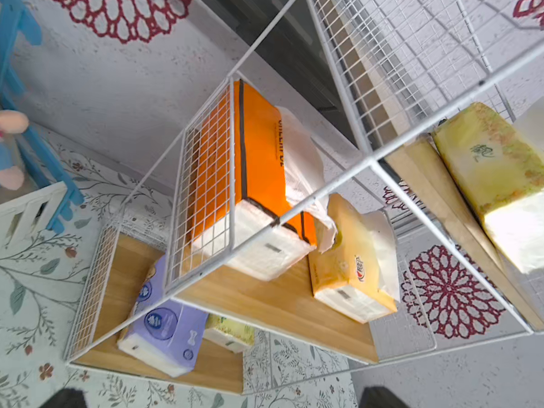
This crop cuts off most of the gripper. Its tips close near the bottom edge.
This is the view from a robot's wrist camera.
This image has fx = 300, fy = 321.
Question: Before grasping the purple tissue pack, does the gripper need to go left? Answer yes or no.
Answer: yes

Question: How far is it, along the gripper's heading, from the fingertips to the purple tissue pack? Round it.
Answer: 9 inches

